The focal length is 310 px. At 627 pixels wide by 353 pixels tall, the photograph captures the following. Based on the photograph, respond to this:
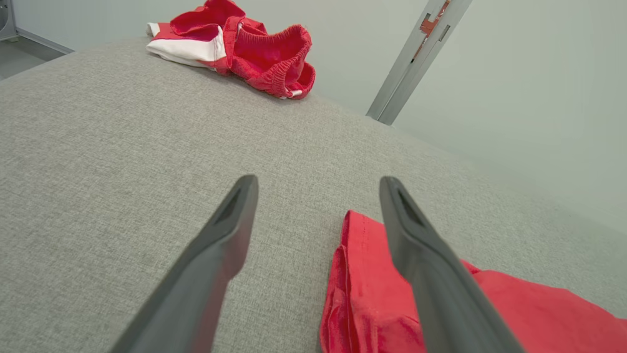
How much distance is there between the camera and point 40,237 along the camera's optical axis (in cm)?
16.7

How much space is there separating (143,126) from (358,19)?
0.55m

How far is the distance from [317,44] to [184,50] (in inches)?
15.91

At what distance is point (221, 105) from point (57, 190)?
17.1 centimetres

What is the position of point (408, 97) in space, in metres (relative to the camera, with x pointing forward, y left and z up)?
(0.737, -0.232, 0.192)

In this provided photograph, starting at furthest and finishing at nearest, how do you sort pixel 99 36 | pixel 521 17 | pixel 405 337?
1. pixel 99 36
2. pixel 521 17
3. pixel 405 337

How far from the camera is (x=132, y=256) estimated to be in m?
0.18

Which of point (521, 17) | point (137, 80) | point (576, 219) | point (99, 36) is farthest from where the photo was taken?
point (99, 36)

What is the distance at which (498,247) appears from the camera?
31.2 centimetres

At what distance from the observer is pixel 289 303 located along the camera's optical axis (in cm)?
19.3

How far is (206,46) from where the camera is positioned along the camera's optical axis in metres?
0.35

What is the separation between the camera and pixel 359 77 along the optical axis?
720mm

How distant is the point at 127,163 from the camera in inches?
8.84

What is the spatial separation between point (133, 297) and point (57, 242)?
0.06 metres

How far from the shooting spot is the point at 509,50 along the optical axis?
2.112 feet

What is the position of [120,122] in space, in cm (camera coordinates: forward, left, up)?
(25.2, 16.4, 4.6)

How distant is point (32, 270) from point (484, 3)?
2.556ft

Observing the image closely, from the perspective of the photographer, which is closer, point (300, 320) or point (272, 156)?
point (300, 320)

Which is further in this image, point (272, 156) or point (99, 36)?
point (99, 36)

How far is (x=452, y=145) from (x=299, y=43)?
23.22 inches

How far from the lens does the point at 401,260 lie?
83mm

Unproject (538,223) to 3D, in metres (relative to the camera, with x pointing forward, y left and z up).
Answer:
(0.391, -0.290, -0.060)

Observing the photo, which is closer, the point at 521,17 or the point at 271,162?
the point at 271,162
